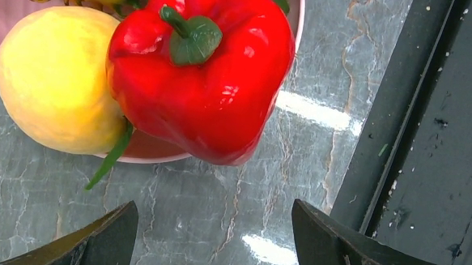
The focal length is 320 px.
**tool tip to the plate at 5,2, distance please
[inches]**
7.5

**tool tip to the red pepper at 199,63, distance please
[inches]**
2.6

